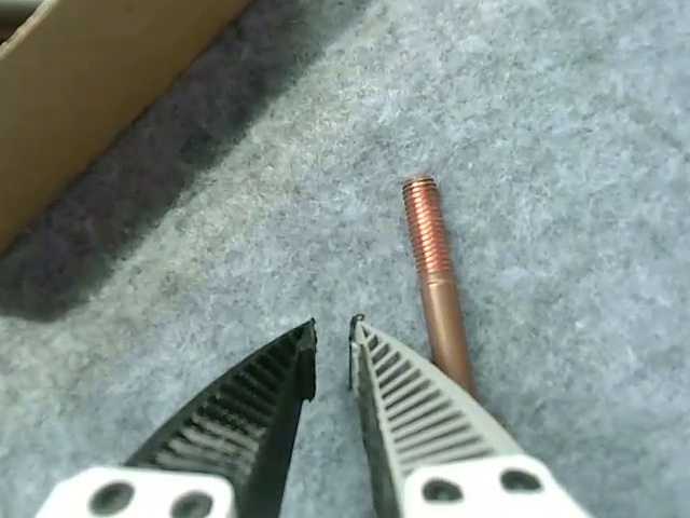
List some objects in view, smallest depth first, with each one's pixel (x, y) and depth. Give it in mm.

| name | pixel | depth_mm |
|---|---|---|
| brown cardboard box | [77, 72] | 111 |
| copper threaded rod | [438, 285] | 128 |

